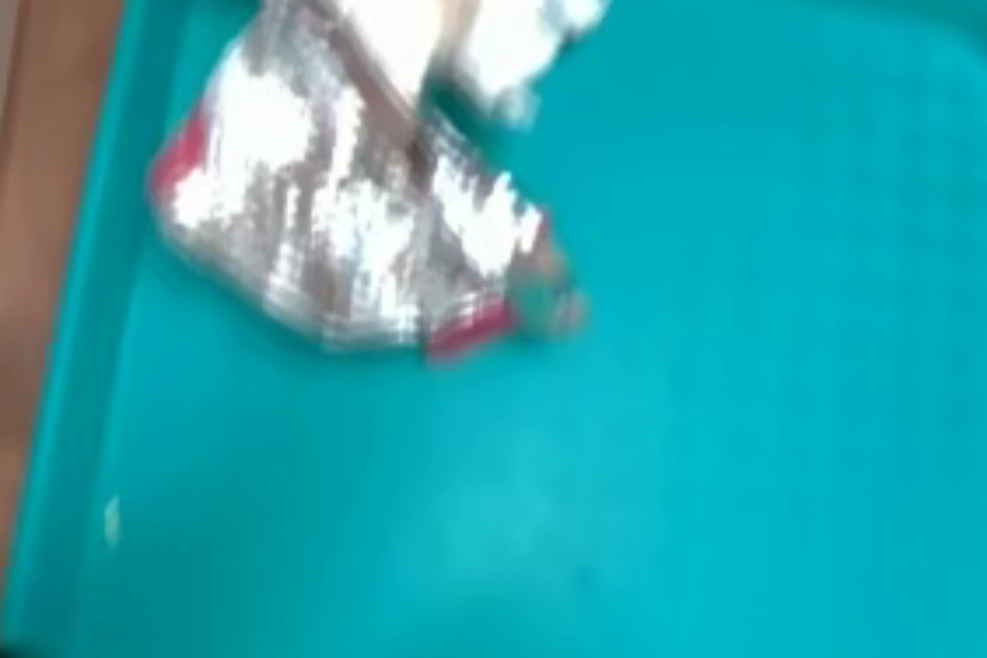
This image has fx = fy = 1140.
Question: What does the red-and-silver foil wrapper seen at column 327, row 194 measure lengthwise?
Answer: The estimate for the length of the red-and-silver foil wrapper seen at column 327, row 194 is 10.3 cm.

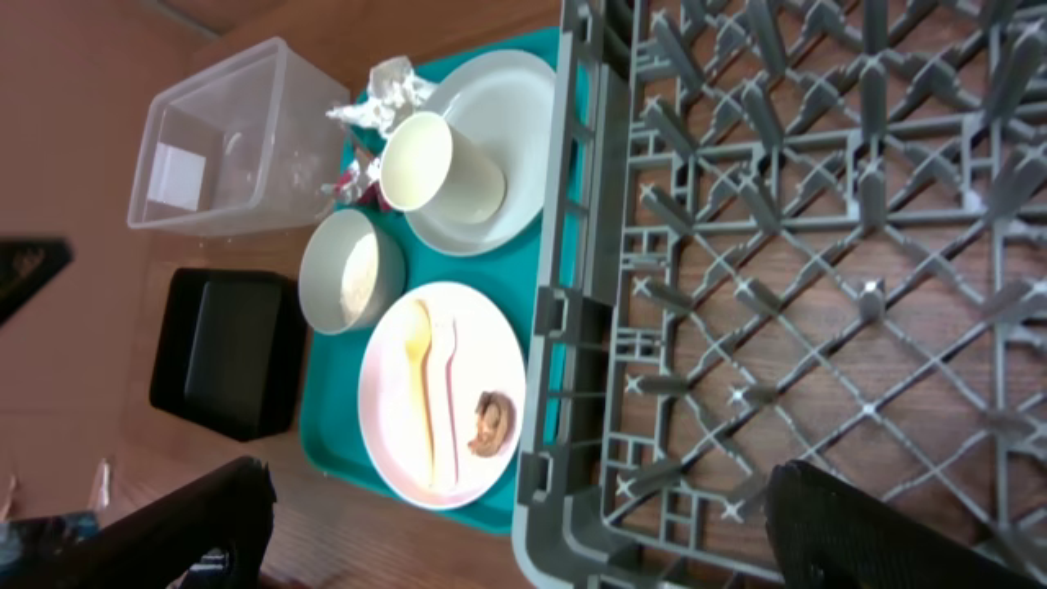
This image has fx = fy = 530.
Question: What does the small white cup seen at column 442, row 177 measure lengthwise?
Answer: The estimate for the length of the small white cup seen at column 442, row 177 is 9.9 cm.

